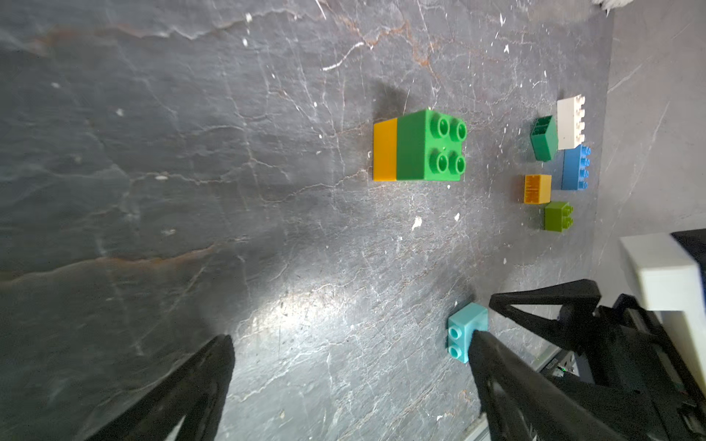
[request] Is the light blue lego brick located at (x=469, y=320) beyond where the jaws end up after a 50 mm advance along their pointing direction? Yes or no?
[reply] yes
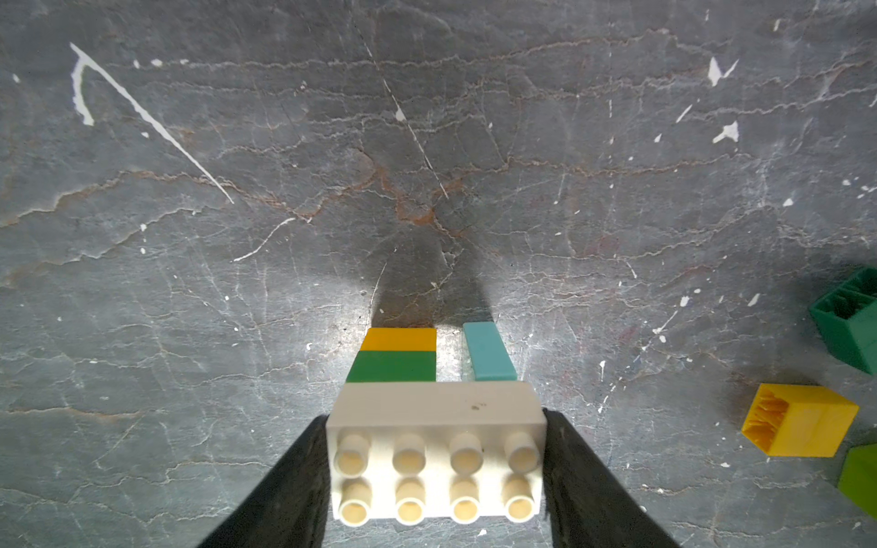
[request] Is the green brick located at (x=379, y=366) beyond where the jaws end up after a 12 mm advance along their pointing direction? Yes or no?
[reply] yes
